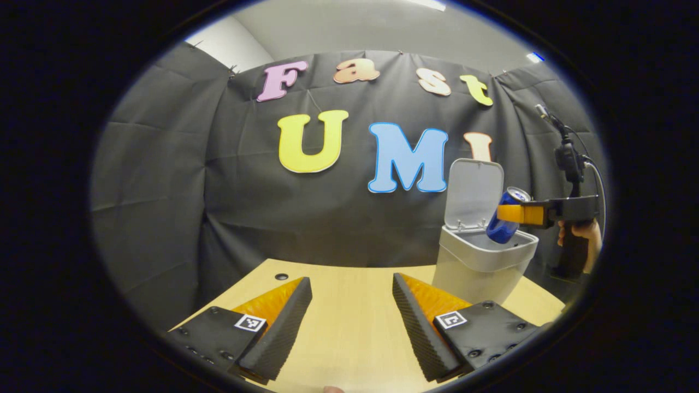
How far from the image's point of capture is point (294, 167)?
740 mm

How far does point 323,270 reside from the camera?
705 millimetres

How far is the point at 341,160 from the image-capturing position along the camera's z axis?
72.1 centimetres

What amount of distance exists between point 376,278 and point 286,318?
2.108 ft

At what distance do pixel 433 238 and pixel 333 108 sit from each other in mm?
821

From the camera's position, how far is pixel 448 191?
40.1 cm

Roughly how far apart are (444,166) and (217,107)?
142.6 cm

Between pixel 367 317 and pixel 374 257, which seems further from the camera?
pixel 374 257

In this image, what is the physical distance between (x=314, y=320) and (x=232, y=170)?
86.7 centimetres

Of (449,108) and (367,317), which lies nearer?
(367,317)

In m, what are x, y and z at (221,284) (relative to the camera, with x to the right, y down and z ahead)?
(-0.848, 0.627, 0.812)

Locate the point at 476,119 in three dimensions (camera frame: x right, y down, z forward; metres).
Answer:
(0.680, -0.496, 0.641)

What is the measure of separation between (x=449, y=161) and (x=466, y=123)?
0.913ft

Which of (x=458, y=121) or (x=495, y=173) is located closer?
(x=495, y=173)

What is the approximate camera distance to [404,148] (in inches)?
27.26

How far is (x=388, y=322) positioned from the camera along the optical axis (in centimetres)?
37.2

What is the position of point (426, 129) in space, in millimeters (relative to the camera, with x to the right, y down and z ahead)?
(355, -375, 677)

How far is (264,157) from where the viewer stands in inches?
29.55

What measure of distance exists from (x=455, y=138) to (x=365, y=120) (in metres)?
0.438

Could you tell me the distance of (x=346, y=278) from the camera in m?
0.649

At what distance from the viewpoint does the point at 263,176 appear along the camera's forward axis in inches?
29.77
